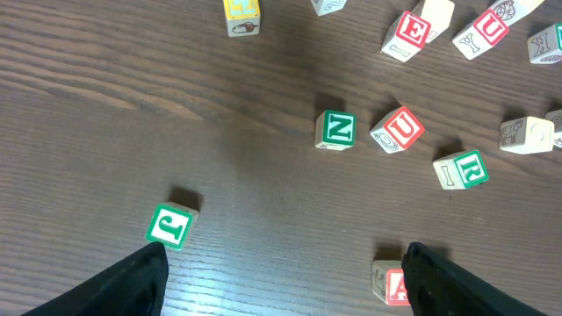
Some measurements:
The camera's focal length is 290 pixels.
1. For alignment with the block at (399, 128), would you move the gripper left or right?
Right
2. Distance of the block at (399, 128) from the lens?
About 10.1 inches
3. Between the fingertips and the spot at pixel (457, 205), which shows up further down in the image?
The fingertips
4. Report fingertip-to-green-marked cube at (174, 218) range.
About 6.1 inches
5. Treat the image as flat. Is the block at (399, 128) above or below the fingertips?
Above
